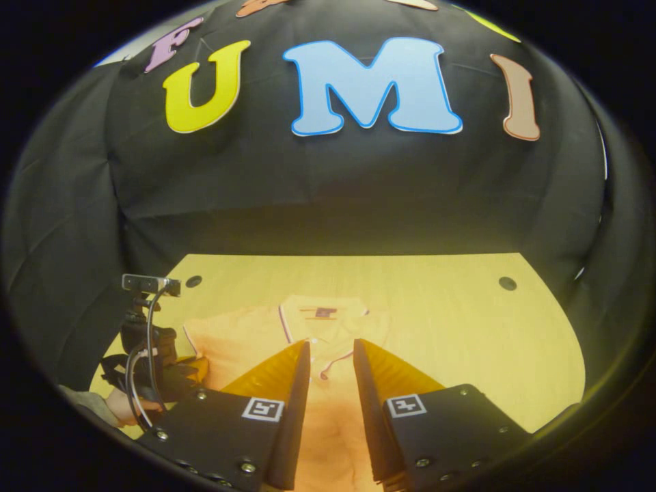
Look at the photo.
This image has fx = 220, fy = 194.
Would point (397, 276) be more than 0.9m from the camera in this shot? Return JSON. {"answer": false}
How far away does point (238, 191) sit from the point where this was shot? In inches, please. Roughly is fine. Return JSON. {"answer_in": 20}
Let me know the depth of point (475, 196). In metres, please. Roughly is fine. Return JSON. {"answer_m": 0.44}
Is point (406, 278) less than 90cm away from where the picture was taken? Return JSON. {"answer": true}
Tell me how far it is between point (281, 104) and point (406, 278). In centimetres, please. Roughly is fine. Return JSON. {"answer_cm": 53}
